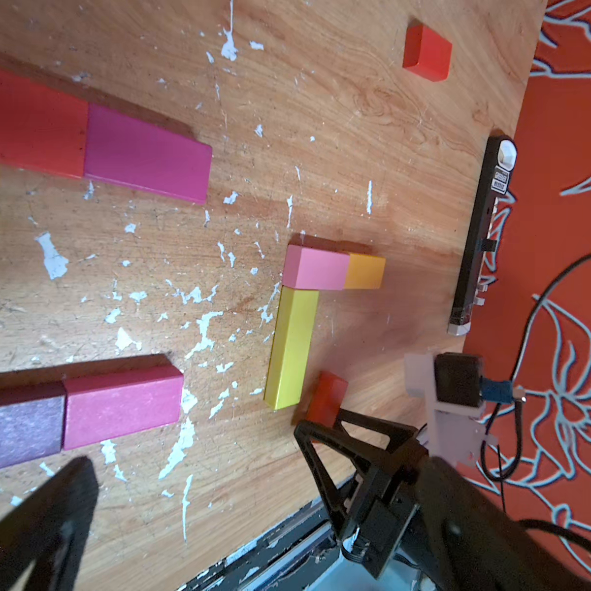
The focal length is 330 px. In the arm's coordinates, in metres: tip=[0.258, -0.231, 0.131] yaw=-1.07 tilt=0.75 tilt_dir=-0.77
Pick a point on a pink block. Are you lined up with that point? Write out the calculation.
Pink block: pixel (117, 405)
Spot straight below the gripper: (116, 343)
Gap right in the picture ≈ -0.007 m
Gap up in the picture ≈ -0.025 m
Picture right, in the arm's axes = (cos(yaw), sin(yaw)) = (cos(-1.07), sin(-1.07)) = (0.480, -0.877)
Picture up, in the arm's axes = (-sin(yaw), cos(yaw)) = (0.877, 0.480)
Move = gap right · picture right + gap up · picture up = -0.007 · (0.480, -0.877) + (-0.025) · (0.877, 0.480) = (-0.025, -0.006) m
New position = tip + move = (0.258, -0.231) + (-0.025, -0.006) = (0.233, -0.237) m
Length of the move = √((-0.025)² + (-0.006)²) = 0.026 m
Lined up (within 0.02 m)? 0.026 ≥ 0.02, so no
